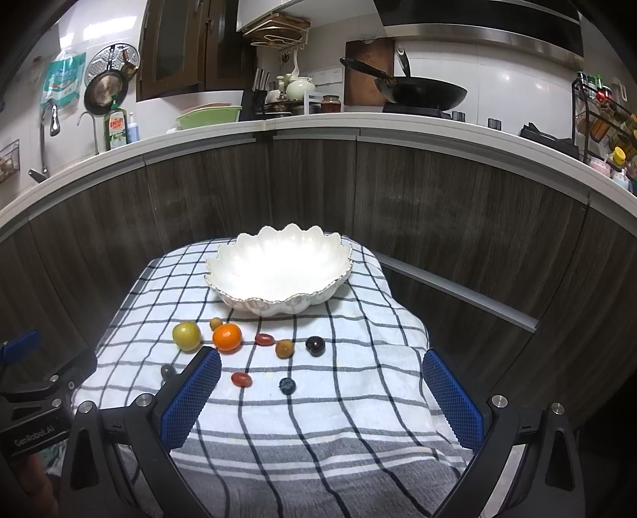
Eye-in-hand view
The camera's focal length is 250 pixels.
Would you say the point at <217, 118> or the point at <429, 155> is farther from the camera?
point at <217, 118>
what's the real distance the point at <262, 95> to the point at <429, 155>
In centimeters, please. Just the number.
102.3
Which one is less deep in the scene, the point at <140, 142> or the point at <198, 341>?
point at <198, 341>
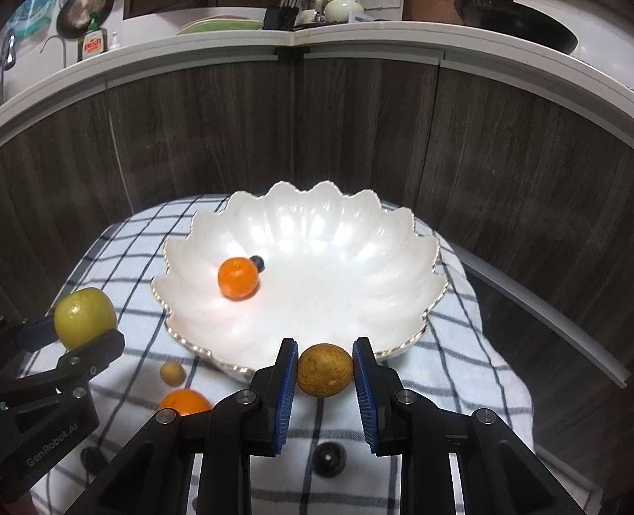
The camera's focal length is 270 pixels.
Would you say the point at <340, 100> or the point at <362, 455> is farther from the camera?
point at <340, 100>
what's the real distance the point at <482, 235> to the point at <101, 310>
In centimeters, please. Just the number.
51.2
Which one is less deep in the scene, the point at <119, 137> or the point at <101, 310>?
point at <101, 310>
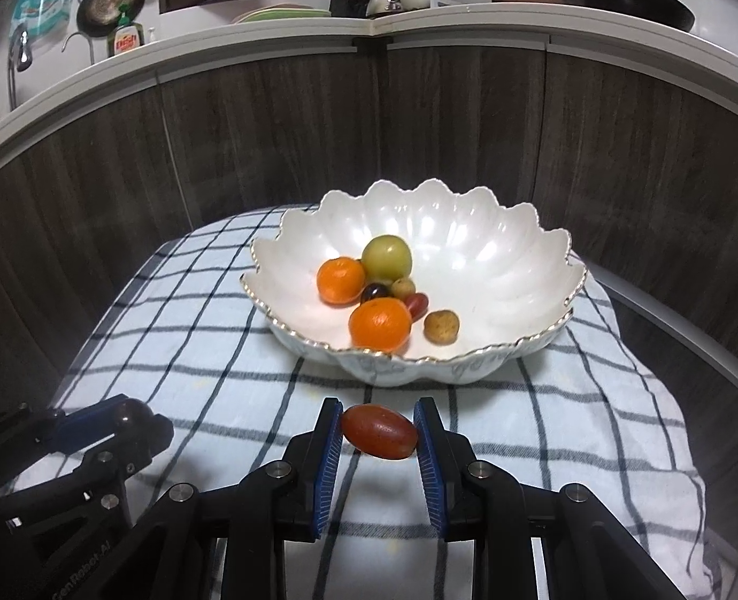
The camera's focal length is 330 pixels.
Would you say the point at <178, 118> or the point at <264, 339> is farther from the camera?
point at <178, 118>
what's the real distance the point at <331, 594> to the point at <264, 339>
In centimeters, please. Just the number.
21.5
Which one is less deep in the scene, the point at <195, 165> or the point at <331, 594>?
point at <331, 594>
